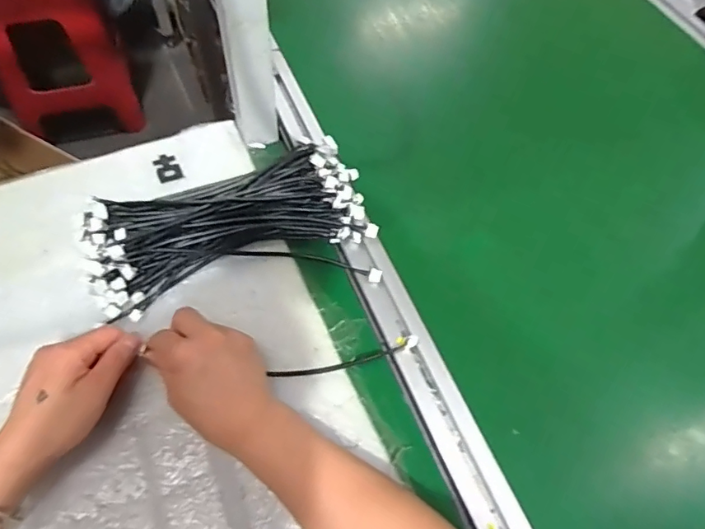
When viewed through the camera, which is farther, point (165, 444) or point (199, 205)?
point (199, 205)

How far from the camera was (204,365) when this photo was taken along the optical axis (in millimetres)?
369

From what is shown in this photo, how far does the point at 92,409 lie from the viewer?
0.369 metres

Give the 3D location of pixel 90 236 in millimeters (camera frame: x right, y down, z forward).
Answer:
(-247, -27, 469)

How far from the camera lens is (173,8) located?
1795mm

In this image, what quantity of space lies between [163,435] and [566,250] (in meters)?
0.471

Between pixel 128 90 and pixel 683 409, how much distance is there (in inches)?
66.04

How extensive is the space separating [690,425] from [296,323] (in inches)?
15.93

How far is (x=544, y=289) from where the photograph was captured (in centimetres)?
59.4

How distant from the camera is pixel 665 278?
532 mm

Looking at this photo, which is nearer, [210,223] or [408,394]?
[408,394]

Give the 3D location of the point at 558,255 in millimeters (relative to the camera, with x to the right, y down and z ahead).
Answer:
(245, -11, 590)

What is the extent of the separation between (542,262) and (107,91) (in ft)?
4.846

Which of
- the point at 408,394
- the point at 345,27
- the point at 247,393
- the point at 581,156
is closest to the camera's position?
the point at 247,393

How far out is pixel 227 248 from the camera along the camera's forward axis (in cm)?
49.8

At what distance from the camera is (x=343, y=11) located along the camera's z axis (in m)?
1.598

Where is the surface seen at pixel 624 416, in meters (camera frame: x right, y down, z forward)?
(0.289, 0.161, 0.528)

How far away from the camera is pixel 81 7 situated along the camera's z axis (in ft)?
4.480

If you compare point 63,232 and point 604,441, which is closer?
point 63,232

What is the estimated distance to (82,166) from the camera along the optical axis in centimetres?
52.8

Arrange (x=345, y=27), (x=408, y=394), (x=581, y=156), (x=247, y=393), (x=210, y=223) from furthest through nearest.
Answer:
(x=345, y=27)
(x=581, y=156)
(x=210, y=223)
(x=408, y=394)
(x=247, y=393)

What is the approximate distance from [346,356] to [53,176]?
35.3 centimetres

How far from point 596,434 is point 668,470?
0.228 feet
